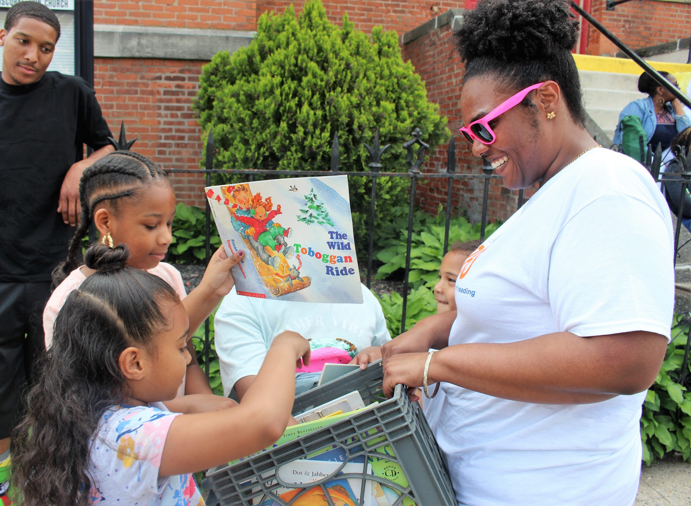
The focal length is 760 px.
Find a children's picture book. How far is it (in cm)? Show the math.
Position in the image: (290, 239)
Edges: (206, 188), (359, 280)
Size in the image = √((359 − 206)² + (280 − 188)²) = 179 px
True size ≈ 30.2 cm
Depth = focal length × true size ÷ size in the image = 760 × 30.2 ÷ 179 = 128.2 cm
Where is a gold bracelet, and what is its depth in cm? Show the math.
Position in the image: (425, 377)
Edges: (429, 352), (429, 398)
Size in the image = 398 − 352 = 46 px
True size ≈ 6.8 cm
Depth = focal length × true size ÷ size in the image = 760 × 6.8 ÷ 46 = 112.3 cm
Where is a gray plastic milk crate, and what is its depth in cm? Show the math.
Position in the image: (354, 442)
Edges: (206, 473), (432, 436)
Size in the image = √((432 − 206)² + (473 − 436)²) = 229 px
True size ≈ 32.7 cm
Depth = focal length × true size ÷ size in the image = 760 × 32.7 ÷ 229 = 108.5 cm
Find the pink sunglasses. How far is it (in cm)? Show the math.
Position in the image: (484, 122)
Edges: (468, 139), (544, 82)
Size in the image = √((544 − 468)² + (139 − 82)²) = 95 px
True size ≈ 14.2 cm
Depth = focal length × true size ÷ size in the image = 760 × 14.2 ÷ 95 = 113.6 cm
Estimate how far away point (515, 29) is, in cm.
110.3
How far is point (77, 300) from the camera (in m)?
1.113
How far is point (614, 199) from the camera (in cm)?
97.5
